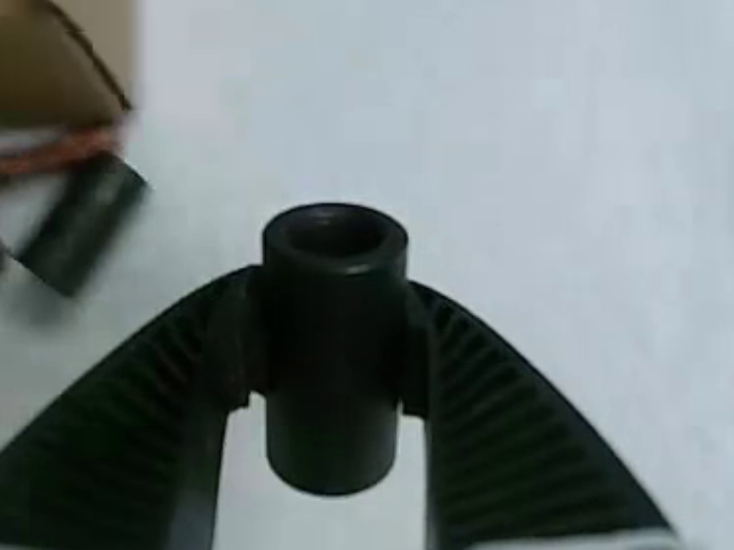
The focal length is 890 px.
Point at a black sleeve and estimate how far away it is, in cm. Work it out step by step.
Location: (332, 391)
Endpoints: (342, 204), (342, 495)
Apparent size = 495 - 204 = 291 px
Actual size ~ 4.5 cm
Distance from the camera = focal length * actual size / apparent size = 890 * 4.5 / 291 = 13.8 cm
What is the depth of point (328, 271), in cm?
12.0
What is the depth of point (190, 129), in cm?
24.8
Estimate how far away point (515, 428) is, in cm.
10.0
